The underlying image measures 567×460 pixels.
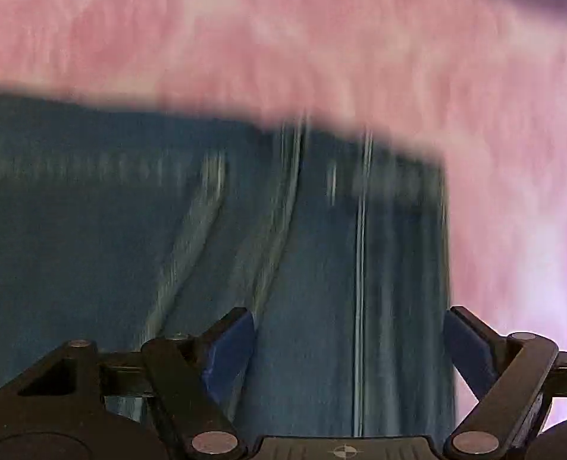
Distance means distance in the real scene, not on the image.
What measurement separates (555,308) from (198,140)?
0.227 meters

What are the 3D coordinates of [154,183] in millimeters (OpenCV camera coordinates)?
(-70, -24, 233)

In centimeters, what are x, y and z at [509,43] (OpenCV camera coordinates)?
(17.6, -14.7, 29.5)

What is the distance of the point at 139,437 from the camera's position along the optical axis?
5.9 cm

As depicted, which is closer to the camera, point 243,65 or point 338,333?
point 338,333

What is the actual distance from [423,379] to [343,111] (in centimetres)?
16.2

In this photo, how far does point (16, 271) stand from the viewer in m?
0.207

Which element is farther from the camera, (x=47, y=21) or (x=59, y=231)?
(x=47, y=21)

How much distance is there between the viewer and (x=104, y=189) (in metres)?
0.230

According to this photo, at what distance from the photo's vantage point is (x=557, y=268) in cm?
22.7

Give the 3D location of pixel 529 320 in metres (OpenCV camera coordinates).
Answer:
(0.134, 0.052, 0.215)

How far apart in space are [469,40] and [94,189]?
0.281m

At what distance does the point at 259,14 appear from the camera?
0.959 feet

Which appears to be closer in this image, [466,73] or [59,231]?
[59,231]

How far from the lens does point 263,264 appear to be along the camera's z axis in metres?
0.215

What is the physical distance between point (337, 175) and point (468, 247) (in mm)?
84

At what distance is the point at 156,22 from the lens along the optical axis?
0.288 metres

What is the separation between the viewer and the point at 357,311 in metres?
0.210

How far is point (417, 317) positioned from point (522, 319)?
64 millimetres

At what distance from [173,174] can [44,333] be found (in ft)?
0.358

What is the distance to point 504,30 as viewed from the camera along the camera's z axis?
0.300 m
